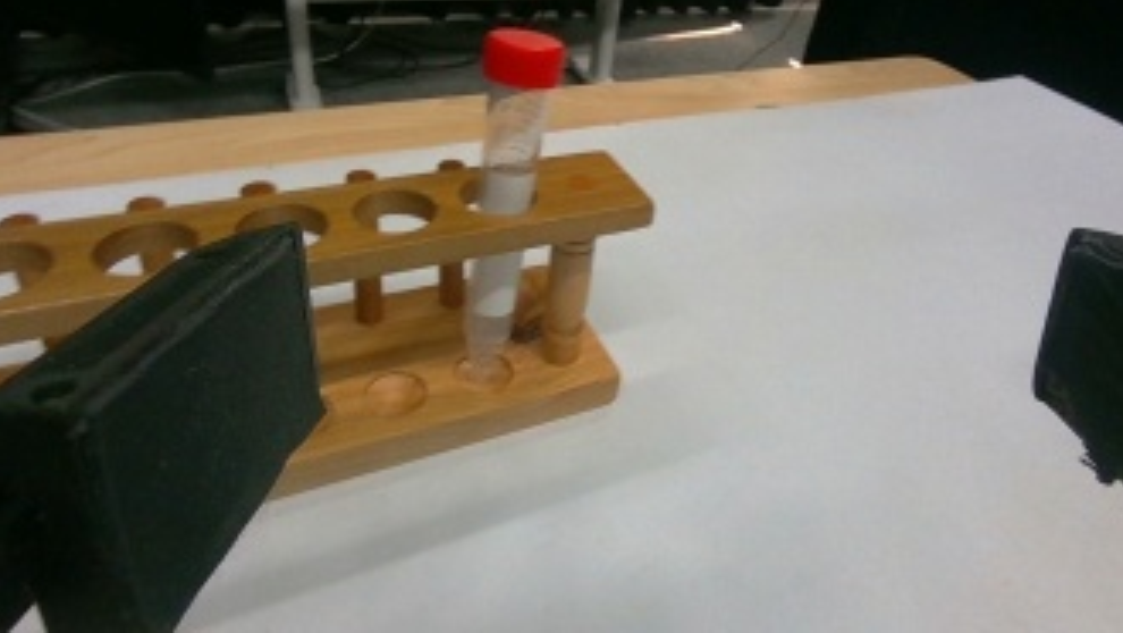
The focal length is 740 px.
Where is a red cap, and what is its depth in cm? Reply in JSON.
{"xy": [522, 52], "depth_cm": 19.0}
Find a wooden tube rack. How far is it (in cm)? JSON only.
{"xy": [413, 410], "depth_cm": 23.9}
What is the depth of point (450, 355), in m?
0.26
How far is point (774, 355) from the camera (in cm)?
30.2
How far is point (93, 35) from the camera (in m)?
1.58
